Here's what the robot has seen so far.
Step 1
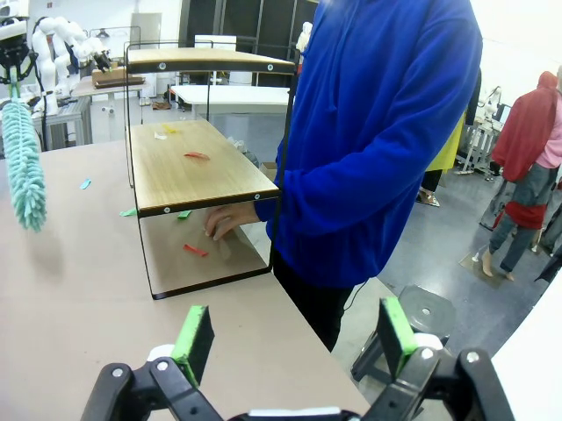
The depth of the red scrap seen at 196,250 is 56.8 centimetres.
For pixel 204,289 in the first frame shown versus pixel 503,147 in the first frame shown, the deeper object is pixel 503,147 in the first frame shown.
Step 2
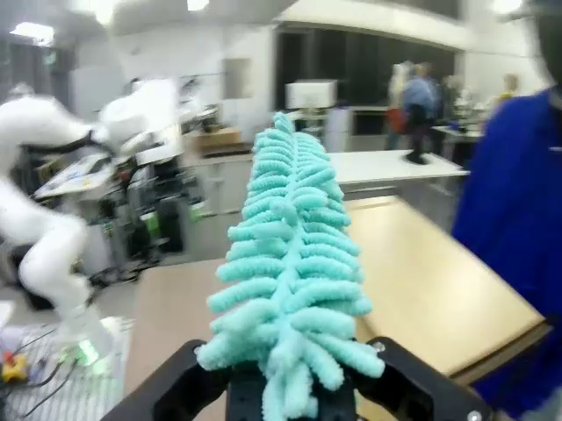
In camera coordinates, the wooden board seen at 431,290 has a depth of 33.0 centimetres.
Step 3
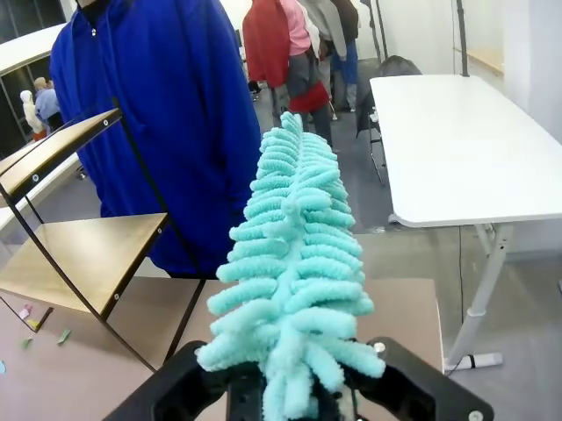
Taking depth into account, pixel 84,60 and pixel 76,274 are 44.0 centimetres apart.
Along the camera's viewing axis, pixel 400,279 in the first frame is 182.6 centimetres out.
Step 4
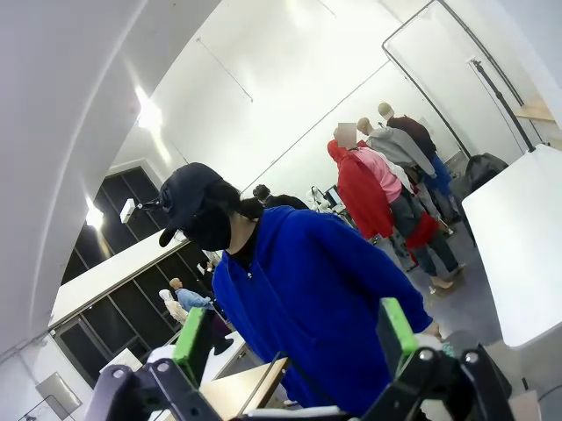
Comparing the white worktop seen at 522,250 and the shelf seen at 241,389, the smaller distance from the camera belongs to the shelf.
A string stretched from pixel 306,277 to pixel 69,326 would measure 651.9 centimetres.
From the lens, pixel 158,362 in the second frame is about 63.1 centimetres away.
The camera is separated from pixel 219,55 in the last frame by 451.2 centimetres.
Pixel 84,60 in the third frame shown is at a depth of 51.0 centimetres.
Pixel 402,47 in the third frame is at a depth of 294.3 centimetres.
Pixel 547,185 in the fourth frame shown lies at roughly 91.6 centimetres from the camera.
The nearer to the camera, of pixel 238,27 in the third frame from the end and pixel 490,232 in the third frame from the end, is pixel 490,232 in the third frame from the end.
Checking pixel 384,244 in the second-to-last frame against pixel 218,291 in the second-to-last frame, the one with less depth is pixel 218,291 in the second-to-last frame.
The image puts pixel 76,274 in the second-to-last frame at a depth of 40.0 centimetres.
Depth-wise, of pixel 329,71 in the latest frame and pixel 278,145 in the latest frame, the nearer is pixel 329,71 in the latest frame.
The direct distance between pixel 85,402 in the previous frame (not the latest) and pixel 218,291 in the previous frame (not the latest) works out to 31.5 centimetres.
